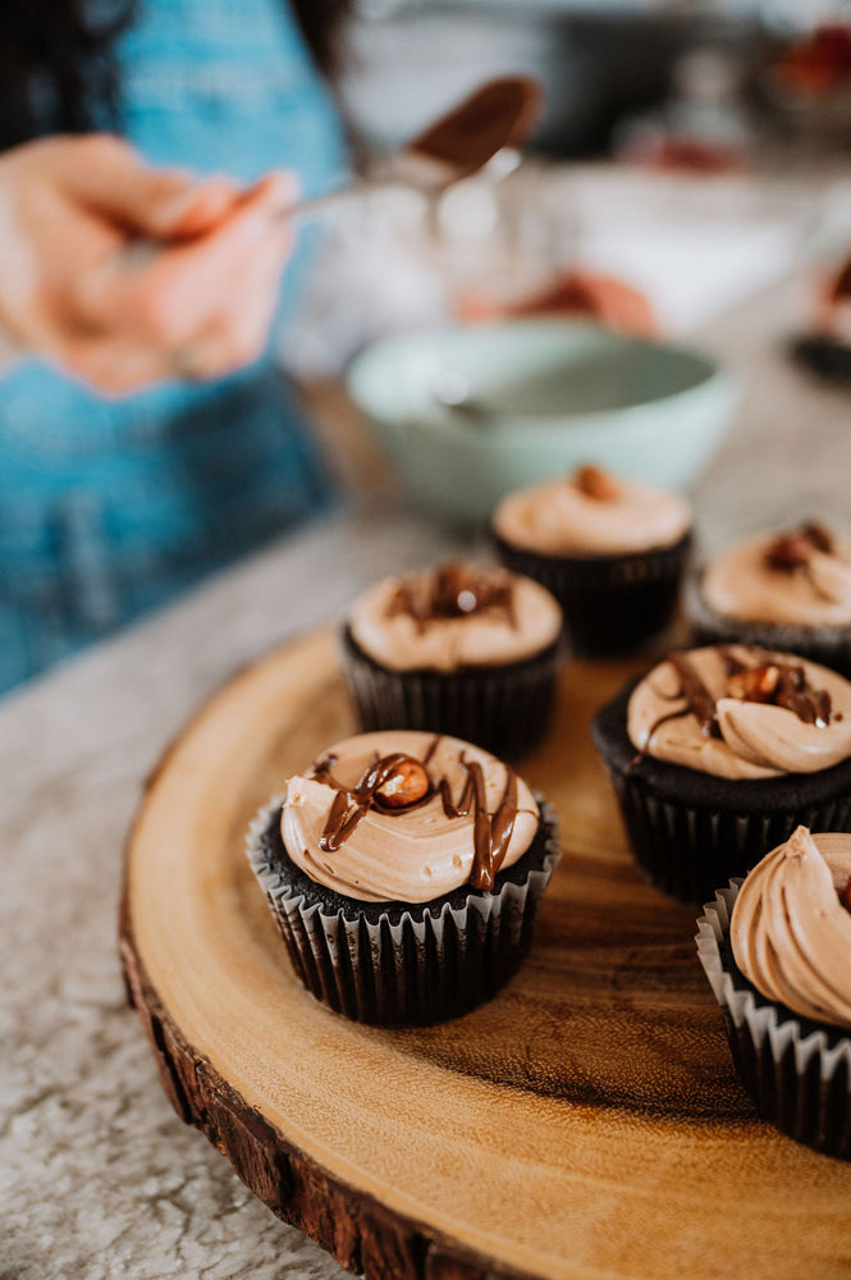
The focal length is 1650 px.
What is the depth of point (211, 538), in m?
0.69
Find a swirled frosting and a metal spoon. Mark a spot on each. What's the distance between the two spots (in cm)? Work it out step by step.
Swirled frosting: at (407, 832), depth ≈ 40.5 cm
Metal spoon: at (420, 156), depth ≈ 55.5 cm
Difference across the image ≈ 20.9 cm
Depth difference = 55.5 - 40.5 = 15.0 cm
Distance = √(difference across the image² + depth difference²) = √(20.9² + 15.0²) = 25.7 cm
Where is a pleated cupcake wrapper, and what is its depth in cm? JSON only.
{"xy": [407, 945], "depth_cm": 40.4}
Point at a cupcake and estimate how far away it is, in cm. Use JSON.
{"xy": [403, 874], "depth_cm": 40.2}
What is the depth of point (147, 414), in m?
0.66
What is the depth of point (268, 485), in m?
0.72
